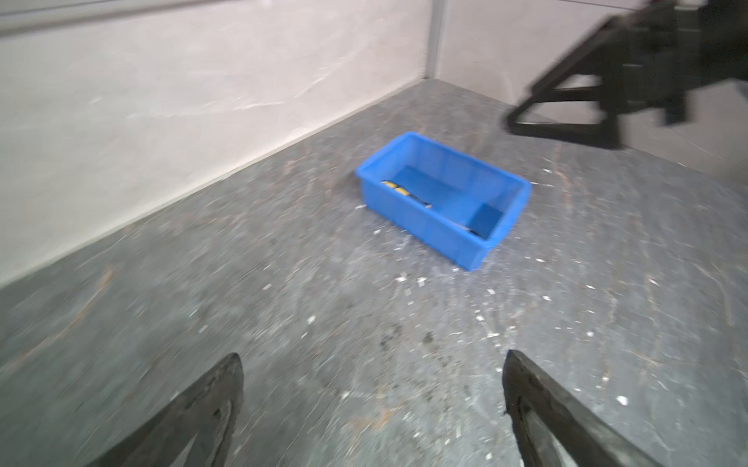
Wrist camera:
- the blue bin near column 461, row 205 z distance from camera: 40.0 centimetres
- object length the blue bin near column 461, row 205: 21.1 centimetres
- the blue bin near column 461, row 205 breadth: 13.9 centimetres
